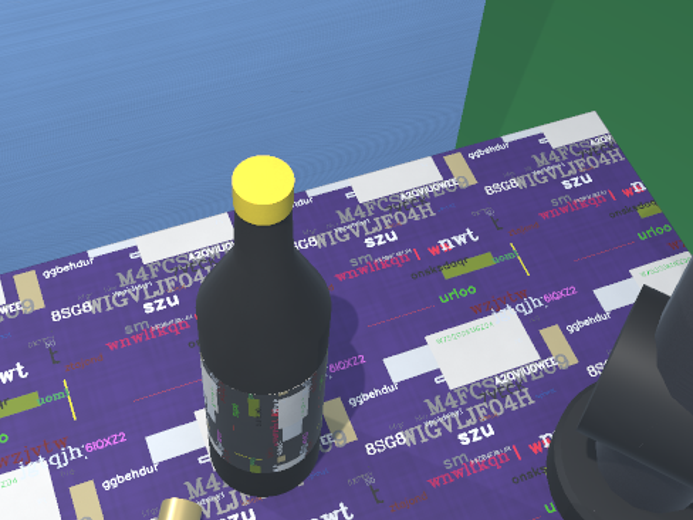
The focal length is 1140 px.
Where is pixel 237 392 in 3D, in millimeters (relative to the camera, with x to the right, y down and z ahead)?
(-62, 75, 656)

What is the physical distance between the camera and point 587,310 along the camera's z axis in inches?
34.39

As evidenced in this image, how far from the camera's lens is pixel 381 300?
34.20 inches

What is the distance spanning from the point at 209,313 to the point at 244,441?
0.386 ft

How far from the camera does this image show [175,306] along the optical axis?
85.6 centimetres

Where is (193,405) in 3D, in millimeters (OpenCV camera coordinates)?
(-107, 102, 812)

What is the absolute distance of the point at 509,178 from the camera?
941 mm

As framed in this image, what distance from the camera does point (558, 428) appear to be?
78.2cm

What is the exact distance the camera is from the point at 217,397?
0.677 meters

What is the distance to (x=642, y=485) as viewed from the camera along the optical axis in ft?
2.377

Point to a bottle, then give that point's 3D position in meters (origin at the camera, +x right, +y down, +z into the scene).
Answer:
(263, 341), at (-0.044, 0.044, 0.615)

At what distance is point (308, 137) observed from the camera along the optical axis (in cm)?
124.0
